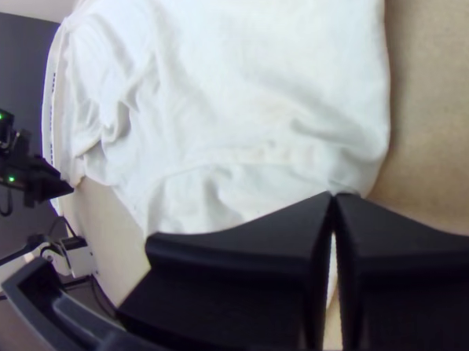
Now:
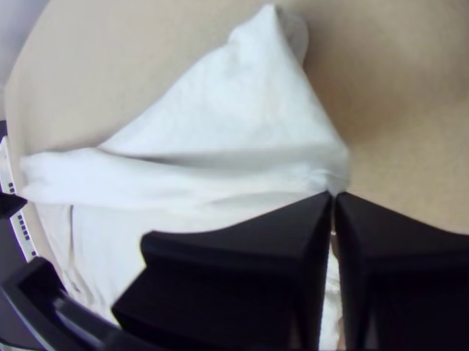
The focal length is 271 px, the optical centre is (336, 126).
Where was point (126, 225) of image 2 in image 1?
[159, 51]
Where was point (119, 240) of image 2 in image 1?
[139, 82]
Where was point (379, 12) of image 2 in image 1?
out of view
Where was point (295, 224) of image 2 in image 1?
on the gripper
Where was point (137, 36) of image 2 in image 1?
out of view
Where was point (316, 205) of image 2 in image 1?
on the gripper
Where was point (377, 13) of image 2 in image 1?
out of view
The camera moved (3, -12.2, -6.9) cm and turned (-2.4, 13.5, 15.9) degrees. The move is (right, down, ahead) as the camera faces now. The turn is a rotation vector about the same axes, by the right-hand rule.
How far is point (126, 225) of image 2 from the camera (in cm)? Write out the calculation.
Match in image 1: (159, 51)
Lens distortion: too large to triangulate
Depth ≈ 20.2 cm
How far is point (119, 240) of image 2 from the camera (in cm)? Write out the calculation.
Match in image 1: (139, 82)
Lens distortion: too large to triangulate
Depth ≈ 21.3 cm
